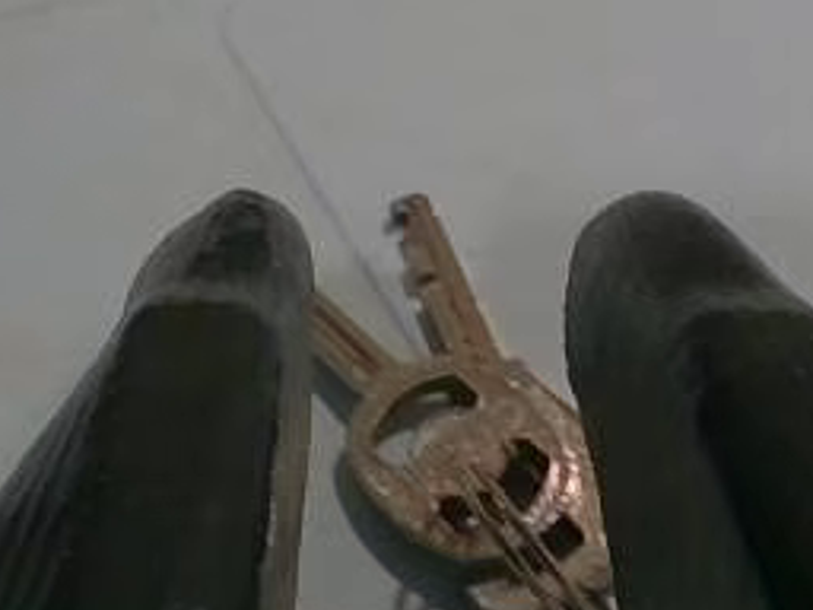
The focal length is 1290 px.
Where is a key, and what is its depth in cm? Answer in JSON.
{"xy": [462, 446], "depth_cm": 12.7}
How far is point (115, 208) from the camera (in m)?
0.16
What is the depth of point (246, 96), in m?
0.17
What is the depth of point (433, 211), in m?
0.15
